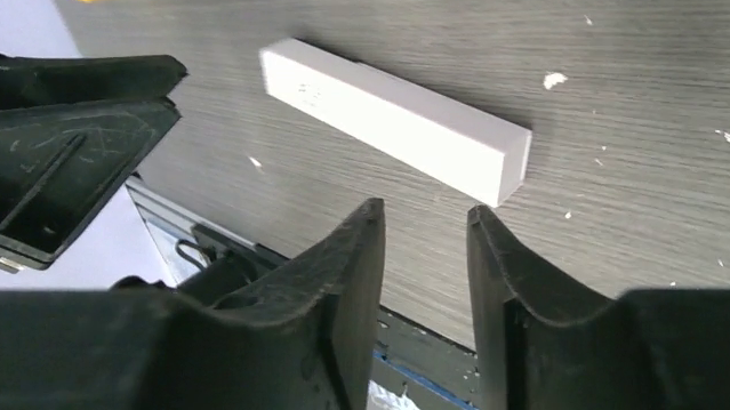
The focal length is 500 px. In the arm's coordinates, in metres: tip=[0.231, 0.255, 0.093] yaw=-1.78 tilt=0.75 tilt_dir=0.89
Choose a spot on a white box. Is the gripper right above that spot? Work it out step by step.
White box: at (447, 138)
Going straight down, the gripper lands at: (549, 122)
Gap right in the picture ~ -0.033 m
Gap up in the picture ~ -0.009 m
Picture right, in the arm's axes = (cos(yaw), sin(yaw)) = (cos(-1.78), sin(-1.78)) = (-0.208, -0.978)
Picture up, in the arm's axes = (-sin(yaw), cos(yaw)) = (0.978, -0.208)
Move = gap right * picture right + gap up * picture up = -0.033 * (-0.208, -0.978) + (-0.009) * (0.978, -0.208) = (-0.002, 0.034) m
New position = tip + move = (0.231, 0.255) + (-0.002, 0.034) = (0.229, 0.289) m
Length of the move = sqrt((-0.002)**2 + 0.034**2) = 0.034 m
Lined up (within 0.02 m)? 0.034 >= 0.02, so no
